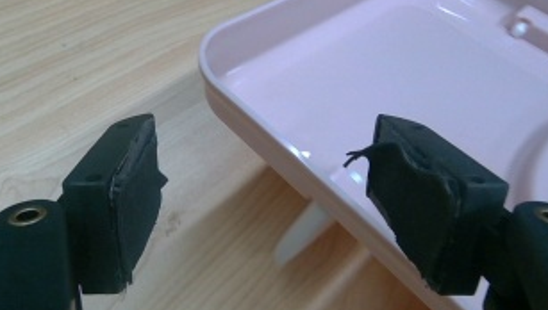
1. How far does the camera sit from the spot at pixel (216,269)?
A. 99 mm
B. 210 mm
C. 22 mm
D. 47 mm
B. 210 mm
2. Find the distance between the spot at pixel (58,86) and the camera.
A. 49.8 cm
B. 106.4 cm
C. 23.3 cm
C. 23.3 cm
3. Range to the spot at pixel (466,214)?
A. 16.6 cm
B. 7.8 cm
B. 7.8 cm
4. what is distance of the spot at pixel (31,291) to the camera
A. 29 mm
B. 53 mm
B. 53 mm
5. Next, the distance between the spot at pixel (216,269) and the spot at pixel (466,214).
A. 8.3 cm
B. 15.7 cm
B. 15.7 cm
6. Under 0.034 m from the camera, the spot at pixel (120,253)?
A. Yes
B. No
B. No
